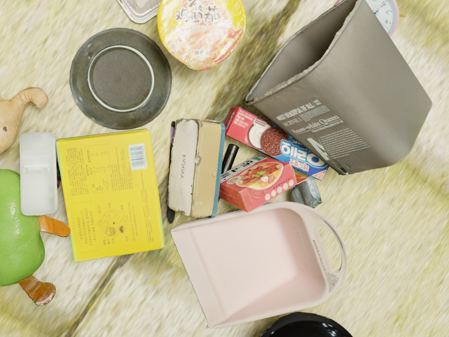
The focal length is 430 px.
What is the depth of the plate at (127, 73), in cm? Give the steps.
Endpoints: (69, 78), (171, 78)
Actual span ≈ 17.9 cm
Apparent span = 171 − 69 = 102 px
Depth = focal length × actual span / apparent span = 430 × 17.9 / 102 = 75.5 cm
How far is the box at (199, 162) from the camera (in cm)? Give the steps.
Endpoints: (201, 119), (191, 217)
Actual span ≈ 17.1 cm
Apparent span = √((201 − 191)² + (217 − 119)²) = 99 px
Depth = focal length × actual span / apparent span = 430 × 17.1 / 99 = 74.3 cm
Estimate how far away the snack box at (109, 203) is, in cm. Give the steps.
Endpoints: (102, 133), (119, 255)
Actual span ≈ 21.3 cm
Apparent span = √((119 − 102)² + (255 − 133)²) = 123 px
Depth = focal length × actual span / apparent span = 430 × 21.3 / 123 = 74.5 cm
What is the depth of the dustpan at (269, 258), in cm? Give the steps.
Endpoints: (189, 279), (343, 243)
Actual span ≈ 28.2 cm
Apparent span = √((343 − 189)² + (279 − 243)²) = 158 px
Depth = focal length × actual span / apparent span = 430 × 28.2 / 158 = 76.7 cm
